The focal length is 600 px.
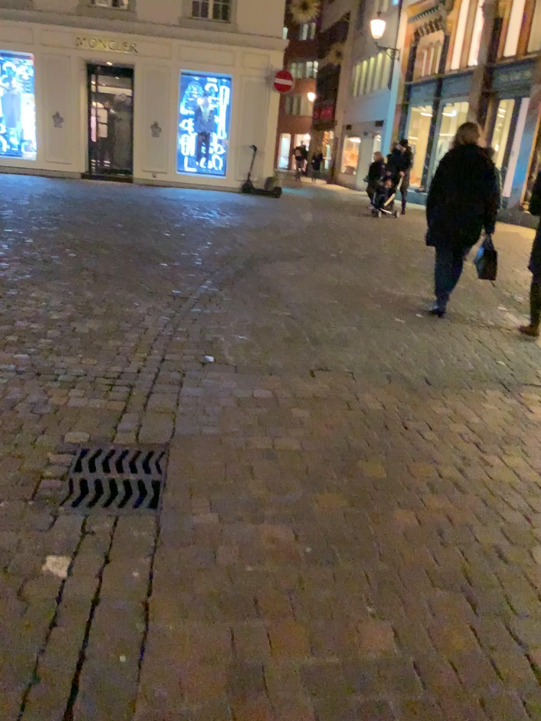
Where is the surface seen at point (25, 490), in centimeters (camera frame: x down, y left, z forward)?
(52, 93, 227)

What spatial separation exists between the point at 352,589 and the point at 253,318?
2973 mm

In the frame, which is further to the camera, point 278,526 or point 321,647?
point 278,526

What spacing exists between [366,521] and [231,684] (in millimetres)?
870

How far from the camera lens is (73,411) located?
9.63 ft

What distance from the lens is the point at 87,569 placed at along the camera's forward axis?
6.23 ft

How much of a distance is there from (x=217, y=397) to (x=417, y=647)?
1801 millimetres

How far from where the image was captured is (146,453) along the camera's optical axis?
8.65 feet

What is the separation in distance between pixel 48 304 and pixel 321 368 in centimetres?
222

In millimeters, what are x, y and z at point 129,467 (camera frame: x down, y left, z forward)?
(485, 589, 2516)

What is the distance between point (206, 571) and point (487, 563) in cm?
96

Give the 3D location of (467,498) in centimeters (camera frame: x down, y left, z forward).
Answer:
(59, -80, 242)

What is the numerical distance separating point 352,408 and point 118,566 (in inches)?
64.3

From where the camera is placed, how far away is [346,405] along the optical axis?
324 centimetres

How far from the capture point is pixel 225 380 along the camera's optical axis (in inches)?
136

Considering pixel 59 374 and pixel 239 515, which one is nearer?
pixel 239 515

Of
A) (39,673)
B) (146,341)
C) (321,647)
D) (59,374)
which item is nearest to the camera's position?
(39,673)

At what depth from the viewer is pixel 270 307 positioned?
498cm

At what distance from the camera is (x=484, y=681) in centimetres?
157

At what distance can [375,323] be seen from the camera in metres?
4.82

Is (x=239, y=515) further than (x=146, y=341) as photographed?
No

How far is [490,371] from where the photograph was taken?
157 inches

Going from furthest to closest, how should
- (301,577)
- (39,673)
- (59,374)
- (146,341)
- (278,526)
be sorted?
1. (146,341)
2. (59,374)
3. (278,526)
4. (301,577)
5. (39,673)
